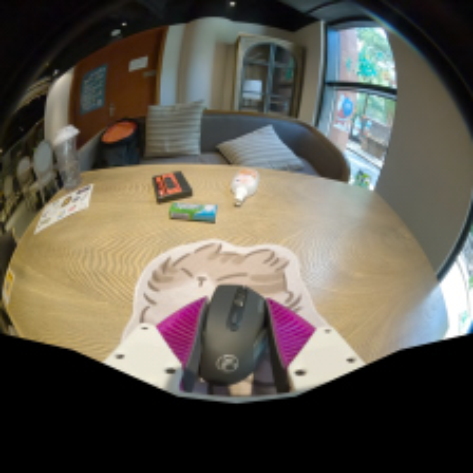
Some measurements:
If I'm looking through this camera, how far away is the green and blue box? 13 in.
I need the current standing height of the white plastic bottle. 1 in.
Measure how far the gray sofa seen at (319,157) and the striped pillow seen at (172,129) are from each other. 42 in.
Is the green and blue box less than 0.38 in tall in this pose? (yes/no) No.
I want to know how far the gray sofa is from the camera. 44 in.
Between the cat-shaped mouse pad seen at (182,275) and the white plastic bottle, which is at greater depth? The white plastic bottle.
